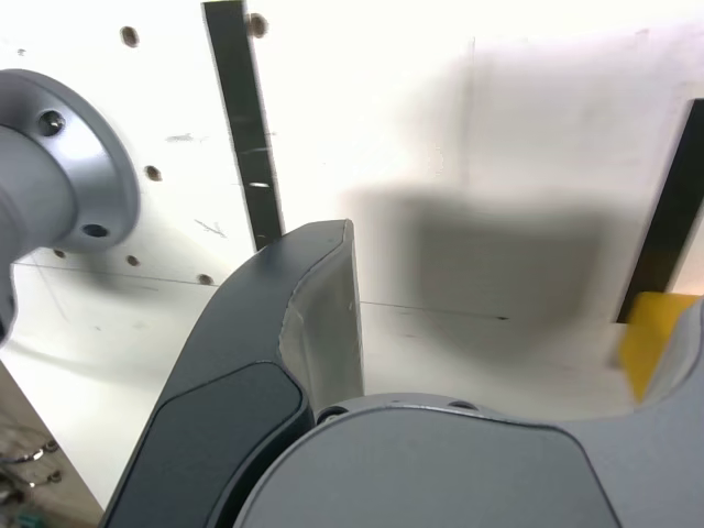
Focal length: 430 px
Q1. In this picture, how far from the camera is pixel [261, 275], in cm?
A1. 9.7 cm

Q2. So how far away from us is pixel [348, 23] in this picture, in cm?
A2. 17.0 cm

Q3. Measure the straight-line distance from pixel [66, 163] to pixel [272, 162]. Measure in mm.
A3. 107 mm

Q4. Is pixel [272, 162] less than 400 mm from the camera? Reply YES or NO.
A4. YES

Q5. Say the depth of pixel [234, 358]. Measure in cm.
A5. 7.7 cm

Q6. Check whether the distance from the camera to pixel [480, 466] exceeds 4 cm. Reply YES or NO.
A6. YES

